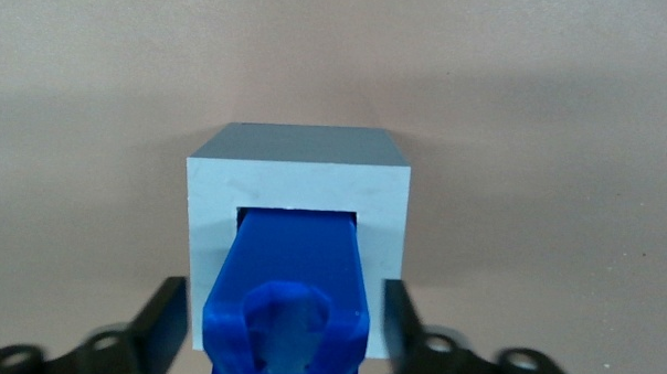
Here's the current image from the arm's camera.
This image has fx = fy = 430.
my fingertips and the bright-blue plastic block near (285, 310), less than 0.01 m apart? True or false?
False

